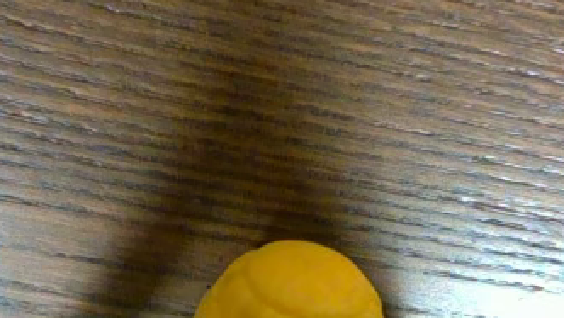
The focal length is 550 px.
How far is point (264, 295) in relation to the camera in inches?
2.53

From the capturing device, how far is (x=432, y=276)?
9.2 centimetres

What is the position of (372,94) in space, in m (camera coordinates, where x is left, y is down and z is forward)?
(-0.013, -0.009, 0.082)

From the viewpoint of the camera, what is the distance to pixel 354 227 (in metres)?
0.09

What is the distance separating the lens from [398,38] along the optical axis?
3.18 inches

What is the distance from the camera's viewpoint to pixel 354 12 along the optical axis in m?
0.08

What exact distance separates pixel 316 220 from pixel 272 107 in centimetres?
1.9

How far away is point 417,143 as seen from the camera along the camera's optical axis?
0.281 feet

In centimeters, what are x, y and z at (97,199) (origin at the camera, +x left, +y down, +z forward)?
(2.9, 0.6, 8.4)

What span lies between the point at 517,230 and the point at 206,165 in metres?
0.05

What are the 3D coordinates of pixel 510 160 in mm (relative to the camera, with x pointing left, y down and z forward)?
(-35, 0, 87)

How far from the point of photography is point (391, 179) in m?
0.09

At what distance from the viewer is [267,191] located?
0.09 meters

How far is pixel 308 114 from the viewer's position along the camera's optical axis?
3.23 inches

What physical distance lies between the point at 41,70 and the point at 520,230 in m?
0.08

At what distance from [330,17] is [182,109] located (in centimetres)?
2.4

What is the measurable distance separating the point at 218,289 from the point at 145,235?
23 millimetres
